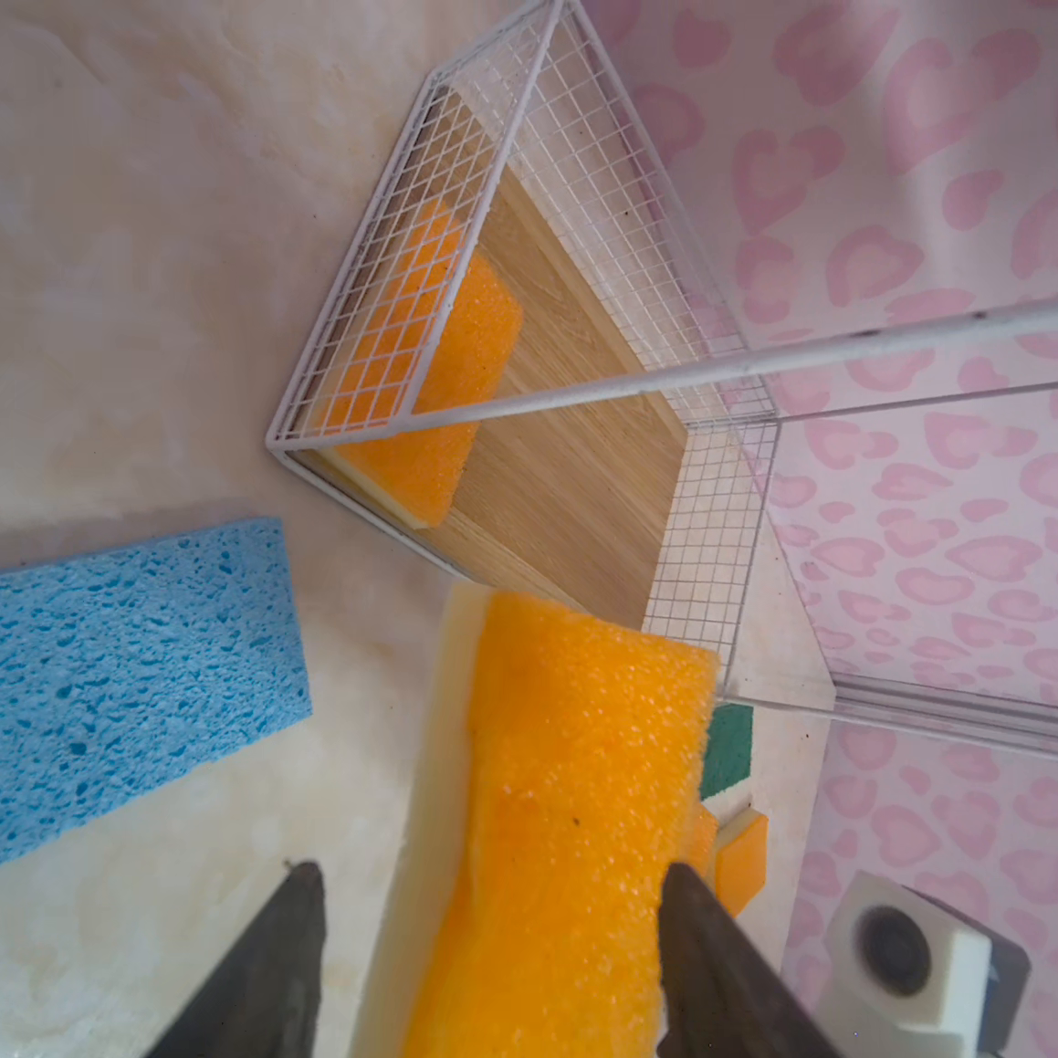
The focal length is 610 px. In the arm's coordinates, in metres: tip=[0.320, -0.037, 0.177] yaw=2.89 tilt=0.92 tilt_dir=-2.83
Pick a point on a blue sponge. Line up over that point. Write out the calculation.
Blue sponge: at (51, 686)
Where the gripper would land: (125, 710)
Gap right in the picture: about -0.020 m
Gap up in the picture: about 0.010 m
Picture right, in the arm's axes = (cos(yaw), sin(yaw)) = (cos(2.89), sin(2.89)) = (-0.969, 0.249)
Picture up, in the arm's axes = (-sin(yaw), cos(yaw)) = (-0.249, -0.969)
Move = gap right * picture right + gap up * picture up = -0.020 * (-0.969, 0.249) + 0.010 * (-0.249, -0.969) = (0.017, -0.015) m
Goal = tip + move = (0.320, -0.037) + (0.017, -0.015) = (0.337, -0.052) m
Length of the move = sqrt(0.017^2 + (-0.015)^2) = 0.023 m
Lined up before moving (within 0.02 m)? 0.023 >= 0.02, so no
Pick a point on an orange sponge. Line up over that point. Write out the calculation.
Orange sponge: at (404, 469)
Where the gripper would land: (125, 710)
Gap right in the picture: about 0.101 m
Gap up in the picture: about 0.077 m
Picture right, in the arm's axes = (cos(yaw), sin(yaw)) = (cos(2.89), sin(2.89)) = (-0.969, 0.249)
Picture up, in the arm's axes = (-sin(yaw), cos(yaw)) = (-0.249, -0.969)
Move = gap right * picture right + gap up * picture up = 0.101 * (-0.969, 0.249) + 0.077 * (-0.249, -0.969) = (-0.117, -0.049) m
Goal = tip + move = (0.320, -0.037) + (-0.117, -0.049) = (0.203, -0.086) m
Length of the move = sqrt((-0.117)^2 + (-0.049)^2) = 0.127 m
Lined up before moving (within 0.02 m)? 0.127 >= 0.02, so no
